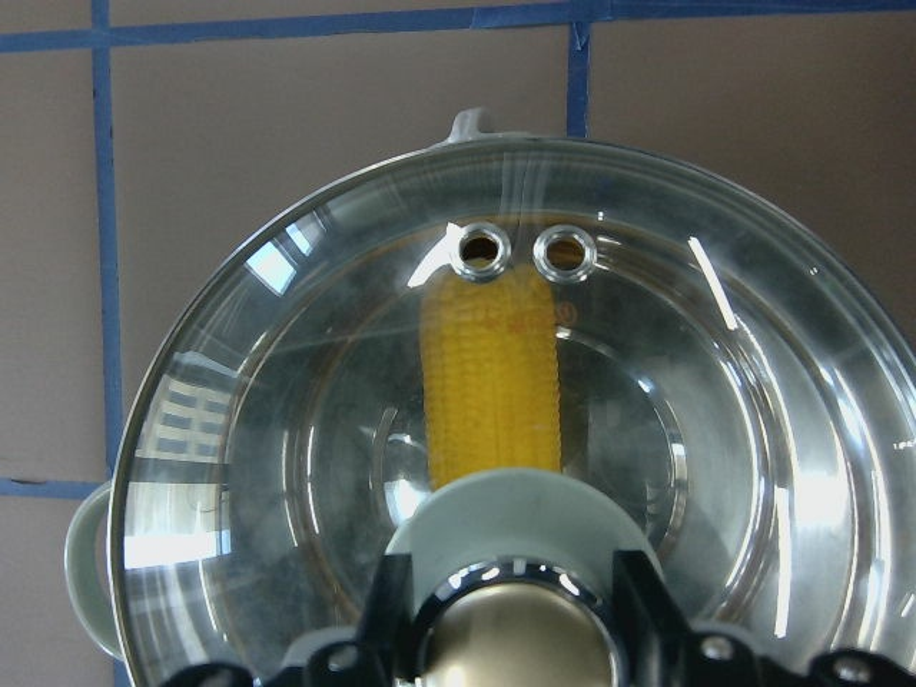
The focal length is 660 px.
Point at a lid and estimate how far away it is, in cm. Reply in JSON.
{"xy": [598, 314], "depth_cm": 24.0}
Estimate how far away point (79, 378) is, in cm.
35.0
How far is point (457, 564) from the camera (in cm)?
13.9
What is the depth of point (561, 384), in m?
0.271
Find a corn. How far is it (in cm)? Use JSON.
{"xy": [488, 342], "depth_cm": 22.4}
